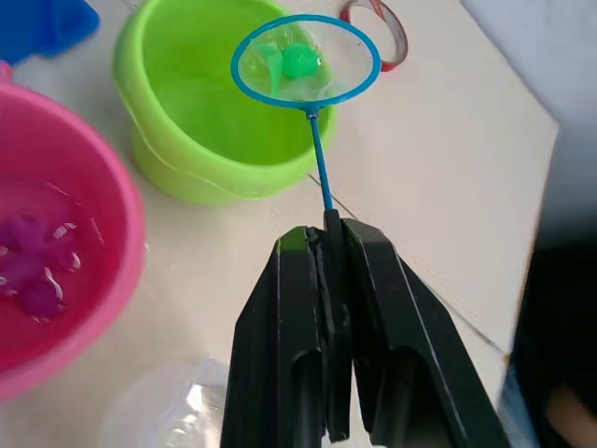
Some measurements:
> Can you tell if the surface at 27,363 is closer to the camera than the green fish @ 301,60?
Yep
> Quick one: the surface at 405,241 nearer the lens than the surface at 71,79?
Nope
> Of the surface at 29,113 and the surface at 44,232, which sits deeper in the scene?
The surface at 44,232
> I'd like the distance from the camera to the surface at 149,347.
21.9 cm
